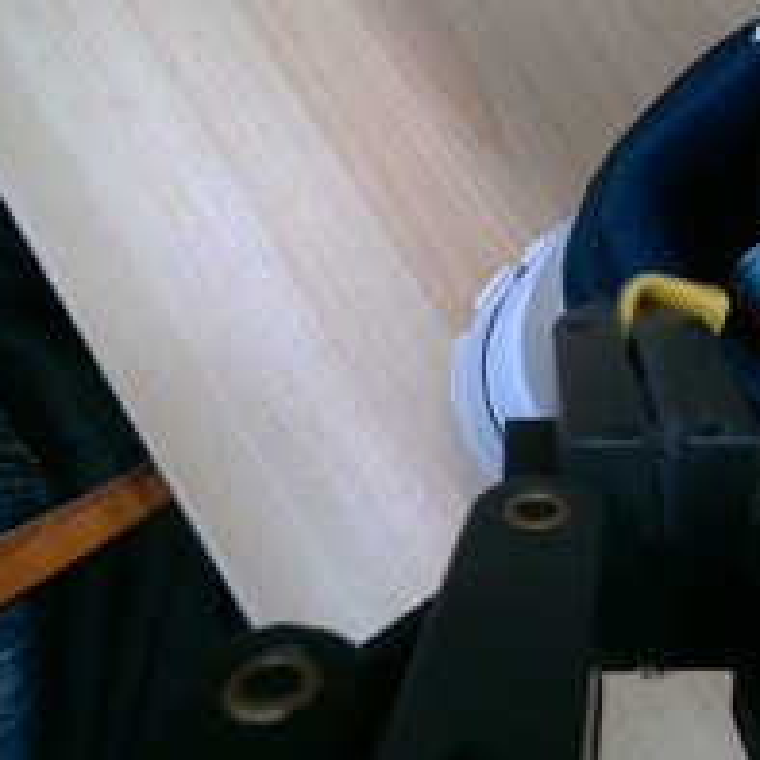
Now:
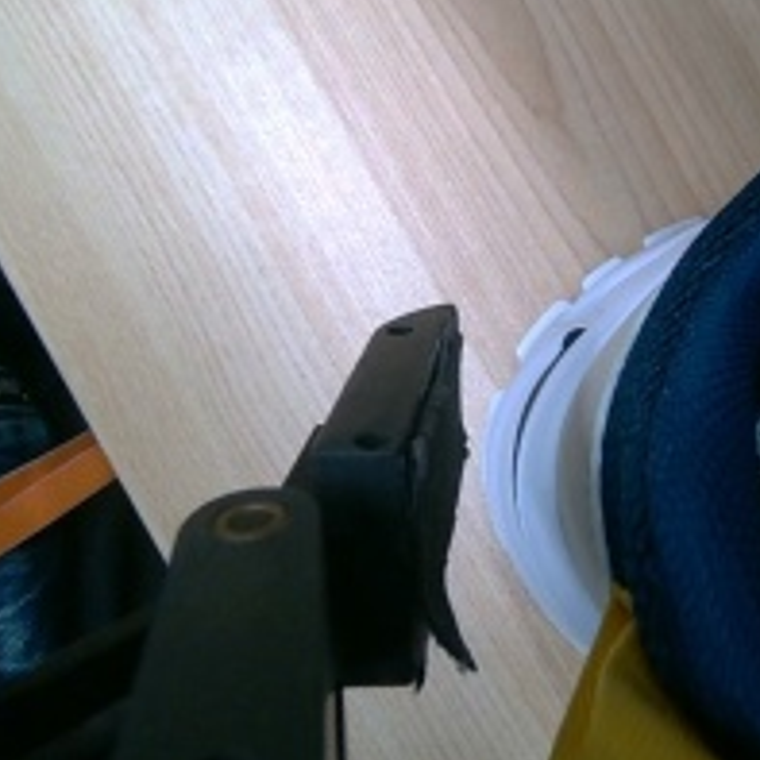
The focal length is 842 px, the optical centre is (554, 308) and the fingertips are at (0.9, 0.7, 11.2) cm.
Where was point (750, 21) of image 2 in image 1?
[635, 71]
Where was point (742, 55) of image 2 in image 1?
[632, 95]
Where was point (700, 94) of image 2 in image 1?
[602, 121]
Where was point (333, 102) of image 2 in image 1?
[325, 132]
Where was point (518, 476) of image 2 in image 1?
[487, 370]
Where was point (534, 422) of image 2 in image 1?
[497, 332]
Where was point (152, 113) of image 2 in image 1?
[177, 144]
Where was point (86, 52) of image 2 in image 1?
[124, 99]
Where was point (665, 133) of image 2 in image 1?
[578, 149]
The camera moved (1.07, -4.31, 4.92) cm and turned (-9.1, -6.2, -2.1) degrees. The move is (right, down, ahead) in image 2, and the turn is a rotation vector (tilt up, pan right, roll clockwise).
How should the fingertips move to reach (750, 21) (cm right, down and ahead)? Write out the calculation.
Match in image 1: (635, 71)
Lens distortion: small
With the camera's turn undone = (635, 71) rotated by (9.1, 6.2, 2.1) degrees = (748, -82)
Disparity in y = -82 - 21 = -103 px
Pixels from centre = -82 - 308 = -390 px
Depth = (focal length * move down - pixels from centre * move ahead) / disparity = (842 * (-4.31) - (-390) * 4.92) / (-103) = (-3629.02 - (-1918.8)) / (-103) = -1710.22 / (-103) = 16.6 cm
Right of the camera = (x - centre x) * depth / focal length = (750 - 554) * 16.6 / 842 = 3.9 cm
Down from the camera = (y - centre y) * depth / focal length = (21 - 308) * 16.6 / 842 = -5.7 cm
From the fingertips = (right, down, depth) - fingertips = (3.9, -5.7, 16.6) - (0.9, 0.7, 11.2) = (3.0, -6.4, 5.4) cm
Between the fingers? no
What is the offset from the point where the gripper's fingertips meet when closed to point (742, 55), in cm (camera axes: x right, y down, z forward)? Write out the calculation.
Match in image 1: (632, 95)
Lens distortion: small
With the camera's turn undone = (632, 95) rotated by (9.1, 6.2, 2.1) degrees = (743, -55)
Disparity in y = -55 - 55 = -110 px
Pixels from centre = -55 - 308 = -363 px
Depth = (focal length * move down - pixels from centre * move ahead) / disparity = (842 * (-4.31) - (-363) * 4.92) / (-110) = (-3629.02 - (-1785.96)) / (-110) = -1843.06 / (-110) = 16.8 cm
Right of the camera = (x - centre x) * depth / focal length = (742 - 554) * 16.8 / 842 = 3.8 cm
Down from the camera = (y - centre y) * depth / focal length = (55 - 308) * 16.8 / 842 = -5.0 cm
From the fingertips = (right, down, depth) - fingertips = (3.8, -5.0, 16.8) - (0.9, 0.7, 11.2) = (2.9, -5.7, 5.6) cm
Between the fingers? no
